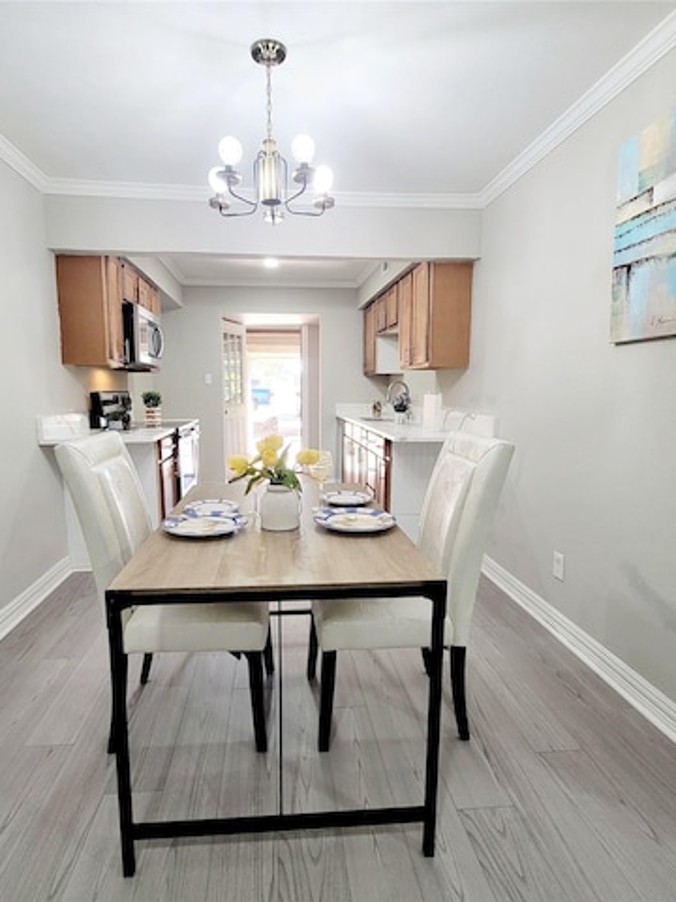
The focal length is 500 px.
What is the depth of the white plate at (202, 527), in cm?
157.9
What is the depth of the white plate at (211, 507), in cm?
185.7
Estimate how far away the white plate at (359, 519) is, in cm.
166.1
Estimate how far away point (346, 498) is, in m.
1.958
